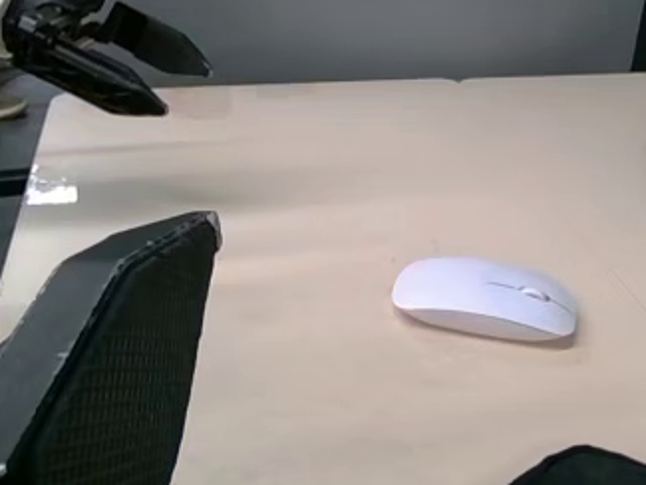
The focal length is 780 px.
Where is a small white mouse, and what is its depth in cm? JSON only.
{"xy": [478, 297], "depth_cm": 46.8}
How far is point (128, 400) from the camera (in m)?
0.073
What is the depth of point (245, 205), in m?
0.557
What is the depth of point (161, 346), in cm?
8.2
